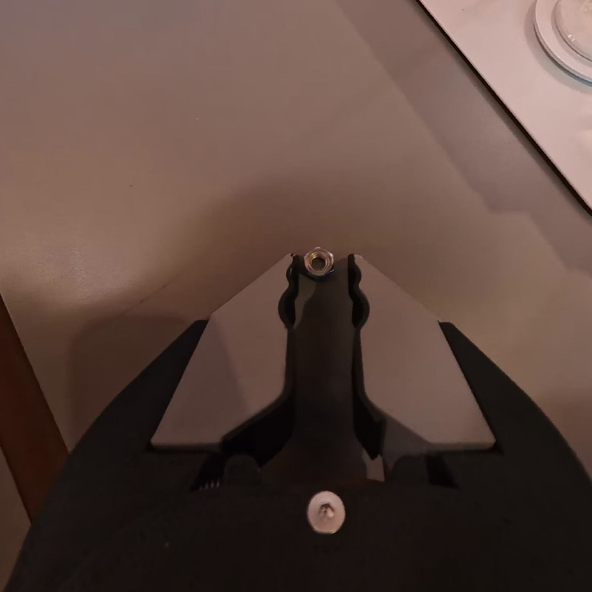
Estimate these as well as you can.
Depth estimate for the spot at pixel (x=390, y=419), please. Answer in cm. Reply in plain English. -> In camera coordinates, the spot at pixel (x=390, y=419) has a depth of 6.7 centimetres.
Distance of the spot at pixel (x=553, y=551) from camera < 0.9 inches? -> No.
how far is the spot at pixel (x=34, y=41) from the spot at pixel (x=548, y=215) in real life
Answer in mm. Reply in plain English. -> Measured point to point, the spot at pixel (x=548, y=215) and the spot at pixel (x=34, y=41) are 289 millimetres apart.
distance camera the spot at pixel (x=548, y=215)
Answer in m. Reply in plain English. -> In this image, the depth of the spot at pixel (x=548, y=215) is roughly 0.158 metres.
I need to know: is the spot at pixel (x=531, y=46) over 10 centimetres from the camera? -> Yes.
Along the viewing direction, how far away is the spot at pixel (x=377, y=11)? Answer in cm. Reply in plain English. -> Relative to the camera, the spot at pixel (x=377, y=11) sits at a depth of 18.9 centimetres.
